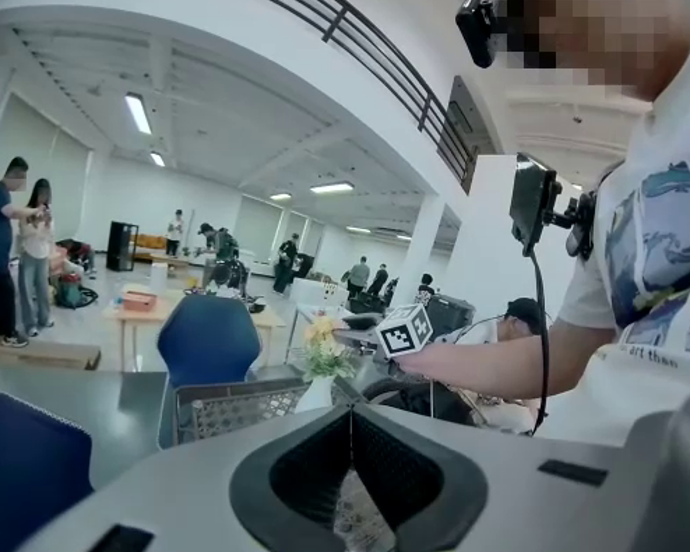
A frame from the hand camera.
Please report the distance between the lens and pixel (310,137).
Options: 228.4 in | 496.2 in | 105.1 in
105.1 in
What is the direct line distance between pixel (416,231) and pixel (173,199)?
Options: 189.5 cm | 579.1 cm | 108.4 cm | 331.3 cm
579.1 cm
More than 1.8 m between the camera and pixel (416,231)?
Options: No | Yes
Yes
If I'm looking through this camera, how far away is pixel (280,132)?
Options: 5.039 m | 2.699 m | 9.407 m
2.699 m
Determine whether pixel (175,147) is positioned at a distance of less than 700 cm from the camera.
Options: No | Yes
Yes
